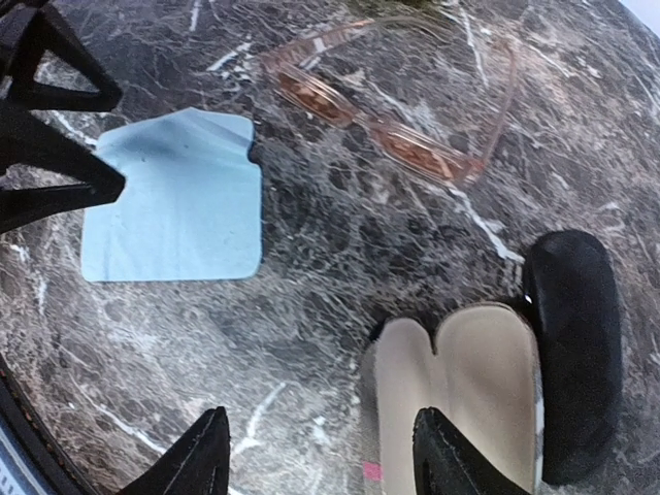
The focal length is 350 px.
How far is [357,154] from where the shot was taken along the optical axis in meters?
0.219

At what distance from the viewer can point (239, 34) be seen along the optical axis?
0.242m

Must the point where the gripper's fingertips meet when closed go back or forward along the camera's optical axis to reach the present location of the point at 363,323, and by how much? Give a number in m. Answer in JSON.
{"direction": "forward", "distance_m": 0.108}

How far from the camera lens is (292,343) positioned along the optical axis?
0.201 metres

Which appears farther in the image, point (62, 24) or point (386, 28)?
point (386, 28)

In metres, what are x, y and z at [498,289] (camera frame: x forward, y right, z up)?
(0.199, 0.110, -0.025)

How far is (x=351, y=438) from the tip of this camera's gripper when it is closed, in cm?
11.5

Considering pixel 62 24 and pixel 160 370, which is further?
pixel 160 370

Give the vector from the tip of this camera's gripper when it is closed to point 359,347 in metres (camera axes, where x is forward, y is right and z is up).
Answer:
(0.105, 0.022, -0.005)

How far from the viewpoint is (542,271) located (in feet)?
0.564

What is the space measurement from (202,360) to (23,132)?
16.1 centimetres

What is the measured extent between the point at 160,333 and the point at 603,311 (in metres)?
0.269

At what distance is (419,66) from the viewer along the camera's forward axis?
0.747ft

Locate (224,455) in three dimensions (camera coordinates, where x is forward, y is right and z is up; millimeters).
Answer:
(85, -27, -58)

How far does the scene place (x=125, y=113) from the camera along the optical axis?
237 mm

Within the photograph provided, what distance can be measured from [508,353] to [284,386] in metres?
0.127

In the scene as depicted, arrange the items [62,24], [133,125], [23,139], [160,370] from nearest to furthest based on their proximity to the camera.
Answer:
[23,139], [62,24], [160,370], [133,125]

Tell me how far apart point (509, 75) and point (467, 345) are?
20.3 centimetres

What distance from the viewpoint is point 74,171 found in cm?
12.3

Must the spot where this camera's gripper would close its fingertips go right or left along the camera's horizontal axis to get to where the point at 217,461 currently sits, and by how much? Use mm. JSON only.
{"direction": "left", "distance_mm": 27}

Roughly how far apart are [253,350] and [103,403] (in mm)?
122

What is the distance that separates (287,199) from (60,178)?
7.65 inches

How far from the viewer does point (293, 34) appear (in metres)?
0.239

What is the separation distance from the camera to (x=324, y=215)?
0.213 meters

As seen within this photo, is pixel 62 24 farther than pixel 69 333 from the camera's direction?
No

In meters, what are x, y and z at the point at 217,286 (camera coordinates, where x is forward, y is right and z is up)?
(0.210, -0.063, -0.023)

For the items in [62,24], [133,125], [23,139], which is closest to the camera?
[23,139]
